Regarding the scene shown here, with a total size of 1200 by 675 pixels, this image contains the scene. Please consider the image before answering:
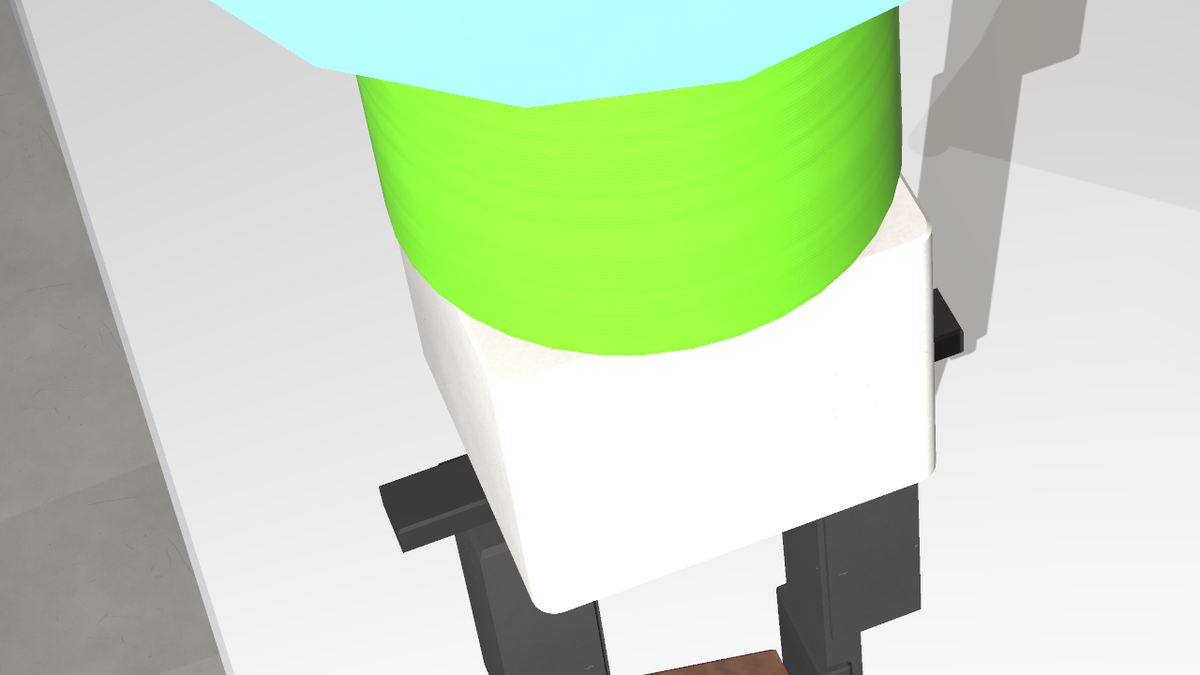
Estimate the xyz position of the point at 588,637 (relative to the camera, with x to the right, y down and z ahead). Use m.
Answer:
(-0.002, 0.049, 0.494)

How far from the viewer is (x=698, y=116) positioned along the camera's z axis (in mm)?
372

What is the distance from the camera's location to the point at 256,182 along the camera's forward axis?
84.6cm

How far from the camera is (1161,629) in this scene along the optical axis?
72.4cm

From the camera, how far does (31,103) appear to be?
189.3 centimetres

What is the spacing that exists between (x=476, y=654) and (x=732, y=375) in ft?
1.072

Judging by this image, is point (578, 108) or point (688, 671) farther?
point (688, 671)

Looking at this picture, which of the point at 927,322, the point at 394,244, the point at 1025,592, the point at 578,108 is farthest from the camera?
the point at 394,244

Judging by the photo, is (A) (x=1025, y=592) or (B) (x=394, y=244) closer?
(A) (x=1025, y=592)

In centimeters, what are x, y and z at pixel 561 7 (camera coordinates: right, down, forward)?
(-0.4, -3.5, 32.4)

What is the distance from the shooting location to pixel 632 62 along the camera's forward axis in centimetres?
33.2

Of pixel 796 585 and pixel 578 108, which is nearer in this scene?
pixel 578 108

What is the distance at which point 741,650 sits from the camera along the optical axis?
0.732m

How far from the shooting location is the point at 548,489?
428 mm

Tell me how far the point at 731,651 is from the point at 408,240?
335mm

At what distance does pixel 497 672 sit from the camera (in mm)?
506

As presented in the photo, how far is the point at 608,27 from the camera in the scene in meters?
0.327

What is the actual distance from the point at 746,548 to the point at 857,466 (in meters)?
0.302

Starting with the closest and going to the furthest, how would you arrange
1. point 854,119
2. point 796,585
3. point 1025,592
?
point 854,119 → point 796,585 → point 1025,592

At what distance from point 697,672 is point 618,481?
13.0 centimetres

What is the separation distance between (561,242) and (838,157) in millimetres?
38

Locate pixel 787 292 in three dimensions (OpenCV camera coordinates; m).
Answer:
(0.025, -0.006, 0.405)
